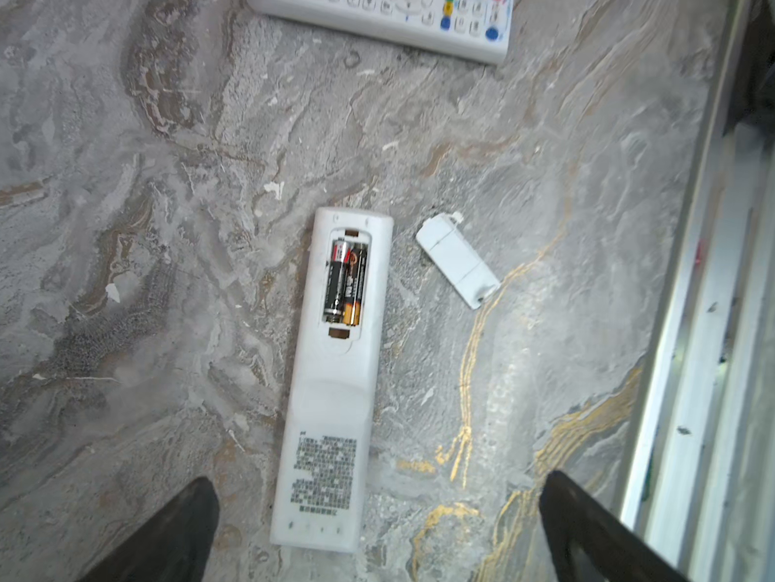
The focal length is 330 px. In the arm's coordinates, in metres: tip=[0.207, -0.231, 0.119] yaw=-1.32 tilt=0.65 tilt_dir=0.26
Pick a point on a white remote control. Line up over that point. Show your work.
White remote control: at (331, 387)
Where the gripper would land: (374, 431)
Offset right in the image ≈ -0.024 m
Offset up in the image ≈ 0.023 m
Image right, in the arm's axes = (cos(yaw), sin(yaw)) = (cos(-1.32), sin(-1.32)) = (0.248, -0.969)
Image up, in the arm's axes = (-sin(yaw), cos(yaw)) = (0.969, 0.248)
Move = offset right × image right + offset up × image up = -0.024 × (0.248, -0.969) + 0.023 × (0.969, 0.248) = (0.016, 0.029) m
Target = tip + move = (0.207, -0.231) + (0.016, 0.029) = (0.223, -0.202) m
Distance to move = √(0.016² + 0.029²) = 0.033 m
Lined up already (within 0.02 m)? 0.033 ≥ 0.02, so no
